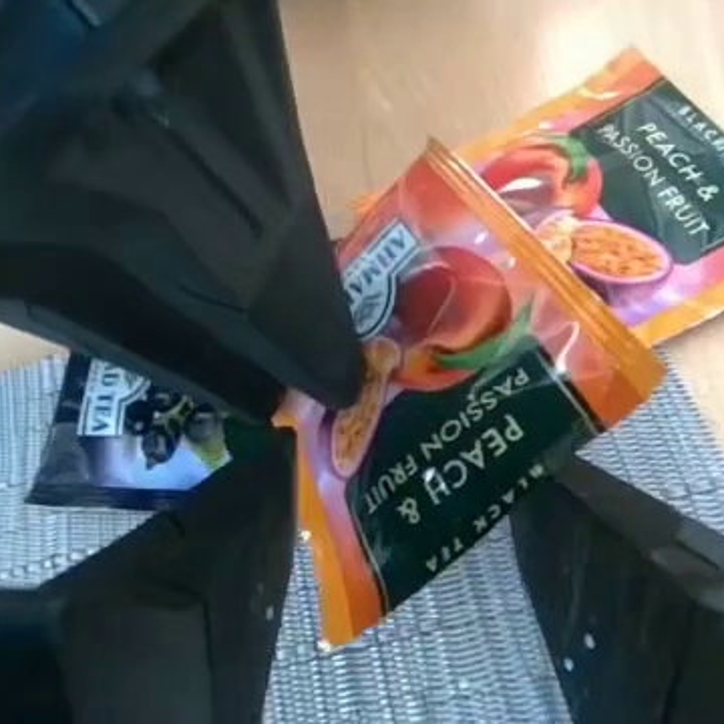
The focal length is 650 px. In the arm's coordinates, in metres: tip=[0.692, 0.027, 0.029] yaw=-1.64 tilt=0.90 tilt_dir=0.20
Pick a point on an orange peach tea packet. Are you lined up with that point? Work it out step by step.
Orange peach tea packet: pixel (475, 411)
Spot straight below the gripper: (407, 474)
Error right in the image: about 0.014 m
Error up in the image: about 0.006 m
Image right, in the arm's axes = (cos(yaw), sin(yaw)) = (cos(-1.64), sin(-1.64)) = (-0.069, -0.998)
Image up, in the arm's axes = (-sin(yaw), cos(yaw)) = (0.998, -0.069)
Move = error right * image right + error up * image up = 0.014 * (-0.069, -0.998) + 0.006 * (0.998, -0.069) = (0.005, -0.014) m
Target = tip + move = (0.692, 0.027) + (0.005, -0.014) = (0.697, 0.013) m
Length of the move = sqrt(0.005^2 + (-0.014)^2) = 0.015 m
Lined up (within 0.02 m)? 0.015 < 0.02, so yes
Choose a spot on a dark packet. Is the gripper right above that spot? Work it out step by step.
Dark packet: pixel (135, 435)
Spot straight below the gripper: (407, 474)
Error right in the image: about -0.068 m
Error up in the image: about 0.022 m
Image right, in the arm's axes = (cos(yaw), sin(yaw)) = (cos(-1.64), sin(-1.64)) = (-0.069, -0.998)
Image up, in the arm's axes = (-sin(yaw), cos(yaw)) = (0.998, -0.069)
Move = error right * image right + error up * image up = -0.068 * (-0.069, -0.998) + 0.022 * (0.998, -0.069) = (0.027, 0.066) m
Target = tip + move = (0.692, 0.027) + (0.027, 0.066) = (0.719, 0.093) m
Length of the move = sqrt(0.027^2 + 0.066^2) = 0.071 m
Lined up (within 0.02 m)? 0.071 >= 0.02, so no
